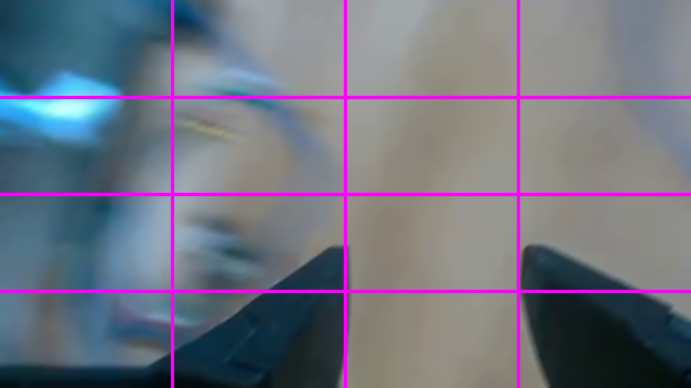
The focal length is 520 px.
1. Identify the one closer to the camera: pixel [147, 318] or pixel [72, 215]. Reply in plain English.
I'd say pixel [147, 318].
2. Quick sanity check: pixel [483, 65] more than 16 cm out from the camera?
Yes
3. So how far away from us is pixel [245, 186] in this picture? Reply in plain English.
Close to 38.9 cm.
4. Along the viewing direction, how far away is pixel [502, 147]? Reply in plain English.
Approximately 29.9 cm.
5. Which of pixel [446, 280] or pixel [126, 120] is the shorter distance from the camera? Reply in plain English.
Pixel [446, 280] is nearer.
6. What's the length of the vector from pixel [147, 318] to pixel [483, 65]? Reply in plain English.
roughly 31.3 cm
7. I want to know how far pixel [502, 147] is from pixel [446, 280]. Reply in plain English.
It comes to 8.6 cm.
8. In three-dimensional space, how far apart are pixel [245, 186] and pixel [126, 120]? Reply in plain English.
15.6 cm or so.
